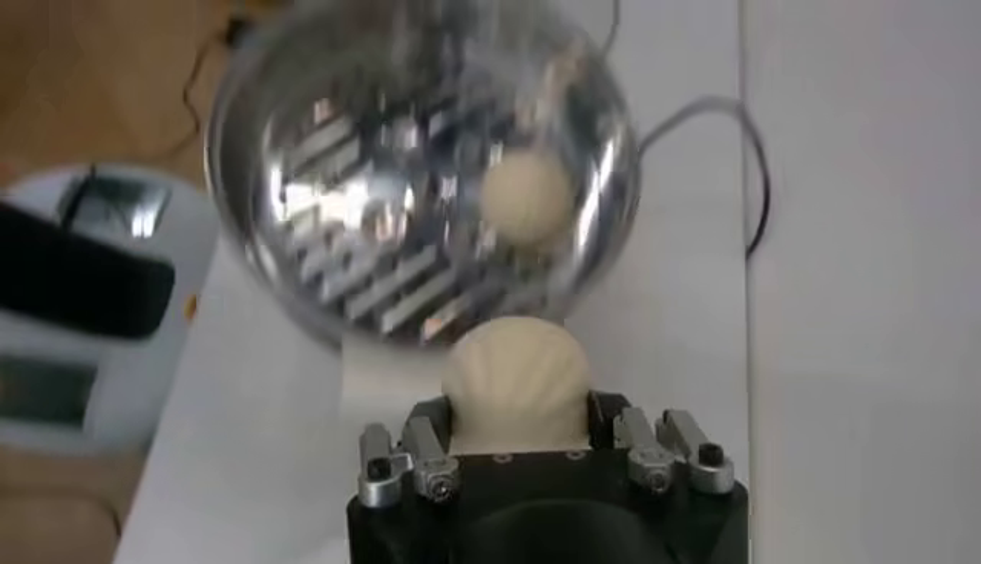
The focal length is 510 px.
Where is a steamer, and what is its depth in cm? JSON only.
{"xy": [422, 184], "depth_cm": 41.2}
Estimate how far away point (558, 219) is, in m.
0.390
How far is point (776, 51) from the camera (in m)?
0.699
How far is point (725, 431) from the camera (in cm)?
55.6
